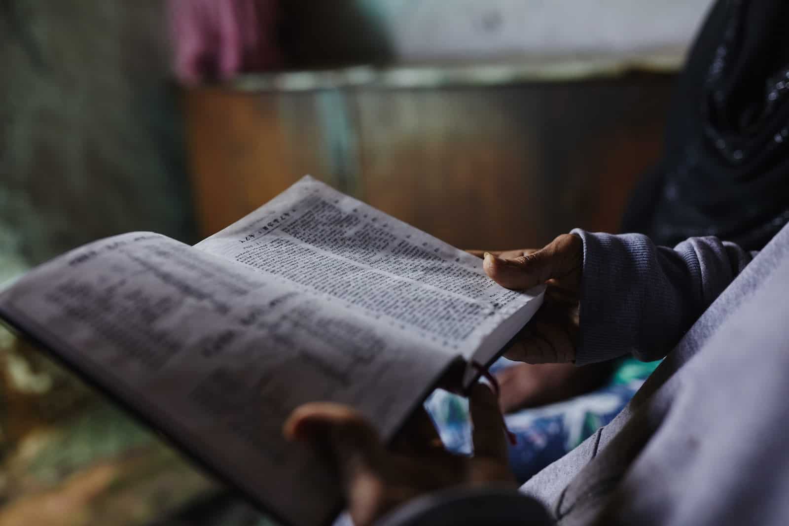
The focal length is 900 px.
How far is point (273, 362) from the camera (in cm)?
48.0
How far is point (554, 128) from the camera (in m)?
1.299
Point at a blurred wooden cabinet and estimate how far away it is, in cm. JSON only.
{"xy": [433, 152], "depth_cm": 143.1}
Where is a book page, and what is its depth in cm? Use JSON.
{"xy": [376, 268], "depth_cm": 59.7}
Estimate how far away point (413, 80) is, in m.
1.377
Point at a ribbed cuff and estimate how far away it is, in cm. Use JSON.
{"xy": [609, 297], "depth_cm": 59.8}
